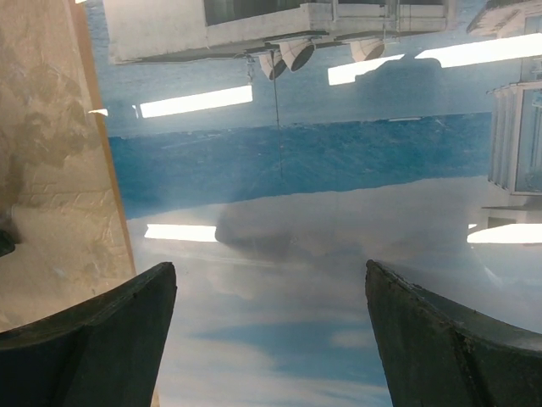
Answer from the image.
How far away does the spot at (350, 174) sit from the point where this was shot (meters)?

That's 0.145 m.

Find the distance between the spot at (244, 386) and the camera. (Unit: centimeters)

That's 19.0 cm.

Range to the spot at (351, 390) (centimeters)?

17.1 cm or so.

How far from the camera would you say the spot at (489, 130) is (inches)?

Approximately 4.9 in.

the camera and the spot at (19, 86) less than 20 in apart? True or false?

true

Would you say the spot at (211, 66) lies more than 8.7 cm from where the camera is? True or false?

true

